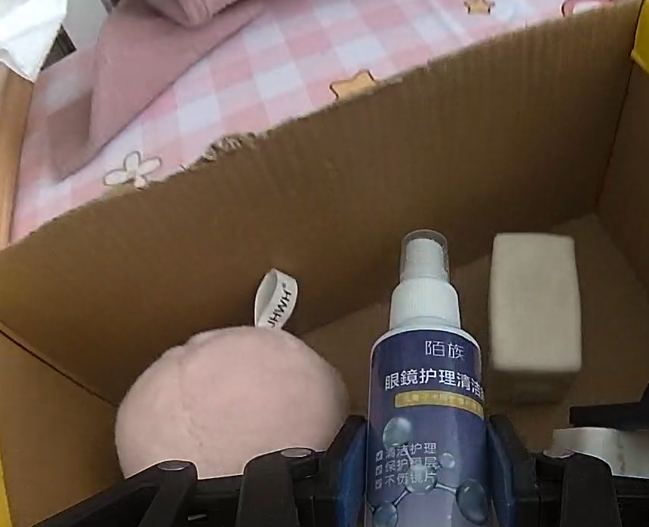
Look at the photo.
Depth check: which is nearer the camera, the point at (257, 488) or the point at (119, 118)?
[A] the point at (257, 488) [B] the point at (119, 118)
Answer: A
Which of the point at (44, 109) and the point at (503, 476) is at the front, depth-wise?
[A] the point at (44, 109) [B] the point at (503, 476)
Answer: B
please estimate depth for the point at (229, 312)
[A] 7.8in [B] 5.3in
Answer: A
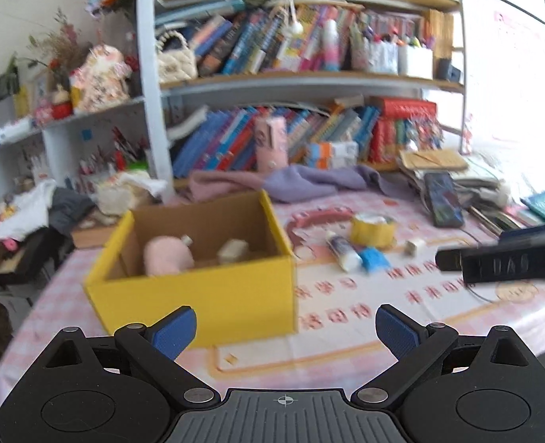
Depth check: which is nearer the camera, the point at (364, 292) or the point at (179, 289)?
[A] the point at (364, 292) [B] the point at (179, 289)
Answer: B
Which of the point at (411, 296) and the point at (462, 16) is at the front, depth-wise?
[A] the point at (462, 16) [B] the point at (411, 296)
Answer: B
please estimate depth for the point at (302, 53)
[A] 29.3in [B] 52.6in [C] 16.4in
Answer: A
